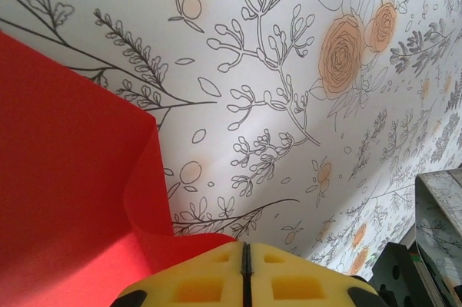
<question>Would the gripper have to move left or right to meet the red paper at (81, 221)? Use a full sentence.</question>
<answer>Relative to the end effector, the red paper at (81, 221) falls on the left.</answer>
